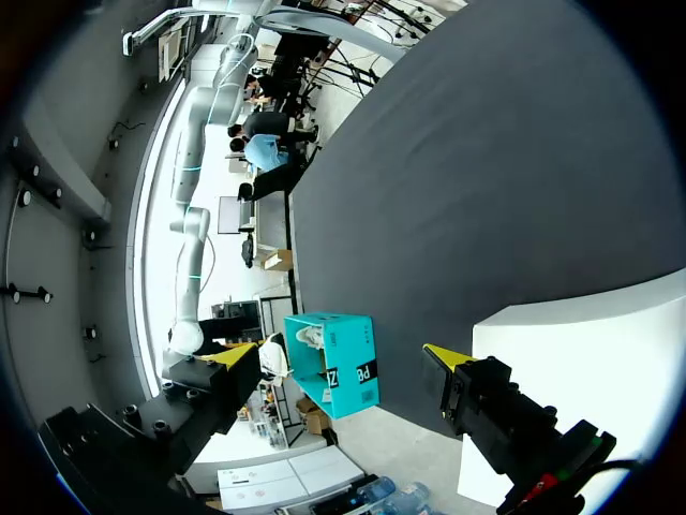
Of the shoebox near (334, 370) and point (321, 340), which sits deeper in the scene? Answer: Point (321, 340)
